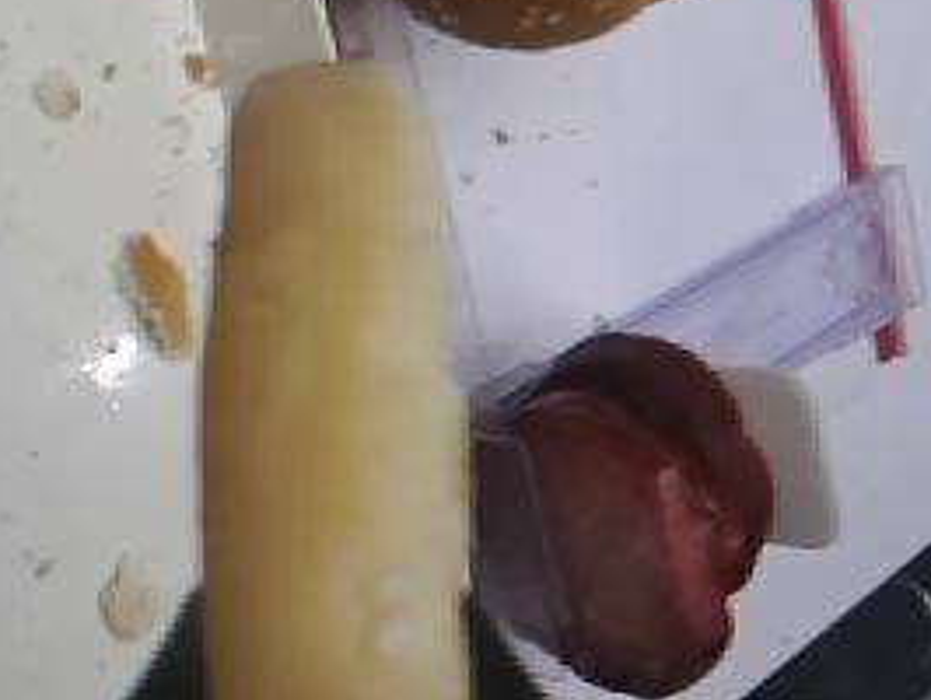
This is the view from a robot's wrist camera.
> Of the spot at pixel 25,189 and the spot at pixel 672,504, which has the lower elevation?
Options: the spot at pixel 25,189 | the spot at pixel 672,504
the spot at pixel 25,189
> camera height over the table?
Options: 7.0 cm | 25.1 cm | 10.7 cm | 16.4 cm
25.1 cm
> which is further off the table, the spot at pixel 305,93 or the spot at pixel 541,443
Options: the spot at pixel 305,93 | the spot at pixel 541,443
the spot at pixel 305,93
